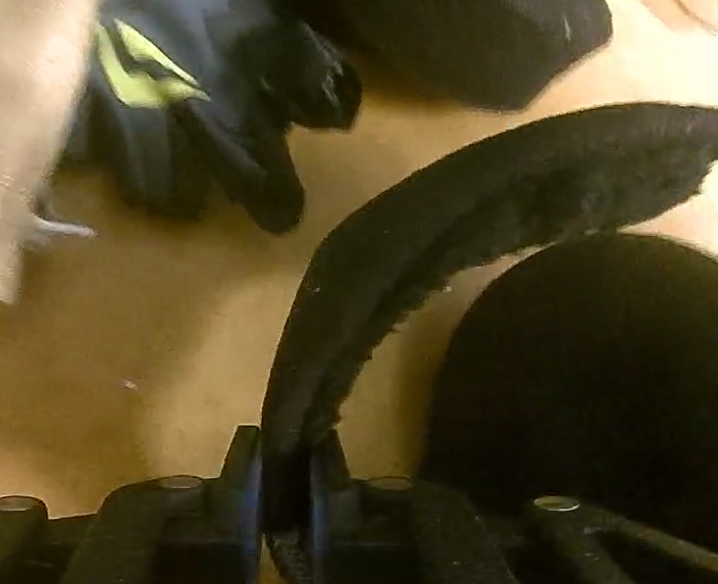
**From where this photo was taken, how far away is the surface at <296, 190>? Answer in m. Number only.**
0.221

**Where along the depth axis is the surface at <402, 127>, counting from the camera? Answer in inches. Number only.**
10.6

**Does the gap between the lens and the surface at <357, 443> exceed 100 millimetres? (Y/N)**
Y

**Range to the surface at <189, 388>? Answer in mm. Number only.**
211

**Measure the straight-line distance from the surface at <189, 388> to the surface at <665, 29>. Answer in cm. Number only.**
32.0

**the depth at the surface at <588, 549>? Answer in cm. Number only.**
8.3

